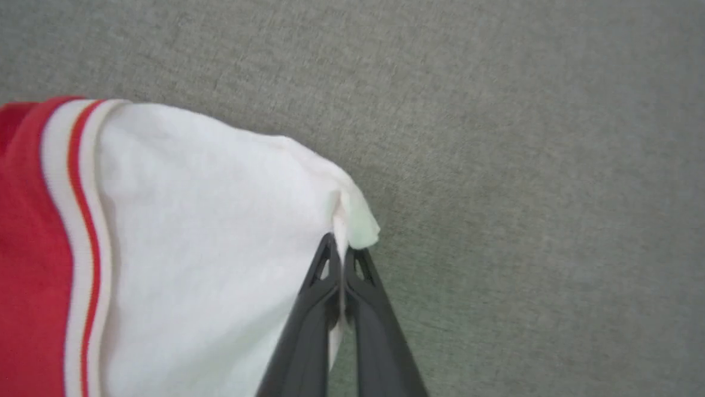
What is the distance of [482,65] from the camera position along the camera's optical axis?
0.154 metres

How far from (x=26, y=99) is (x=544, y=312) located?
0.250m

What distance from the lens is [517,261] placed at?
143mm

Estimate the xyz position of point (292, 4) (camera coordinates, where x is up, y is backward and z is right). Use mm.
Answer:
(92, -139, -29)

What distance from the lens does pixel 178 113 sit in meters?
0.114

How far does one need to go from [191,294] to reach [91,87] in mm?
96

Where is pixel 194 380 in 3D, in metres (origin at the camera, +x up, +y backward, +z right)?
(-0.070, -0.108, -0.061)

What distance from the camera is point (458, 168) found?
142 mm

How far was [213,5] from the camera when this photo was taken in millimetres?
132

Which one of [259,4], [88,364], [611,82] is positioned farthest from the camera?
[611,82]

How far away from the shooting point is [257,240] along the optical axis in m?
0.116

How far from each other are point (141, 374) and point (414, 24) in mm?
196

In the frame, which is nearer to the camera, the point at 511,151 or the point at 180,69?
the point at 180,69

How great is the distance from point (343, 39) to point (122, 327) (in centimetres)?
15.5

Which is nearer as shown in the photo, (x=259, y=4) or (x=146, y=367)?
(x=146, y=367)

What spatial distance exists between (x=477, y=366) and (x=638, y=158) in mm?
147

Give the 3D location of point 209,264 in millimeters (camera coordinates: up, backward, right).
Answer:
(-26, -114, -57)

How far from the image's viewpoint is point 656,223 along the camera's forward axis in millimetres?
163

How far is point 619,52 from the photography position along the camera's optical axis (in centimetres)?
17.6

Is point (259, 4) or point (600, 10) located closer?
point (259, 4)

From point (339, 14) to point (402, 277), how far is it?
12.7 centimetres

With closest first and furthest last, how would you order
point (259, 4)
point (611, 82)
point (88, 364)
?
point (88, 364)
point (259, 4)
point (611, 82)

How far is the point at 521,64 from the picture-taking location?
0.521 ft
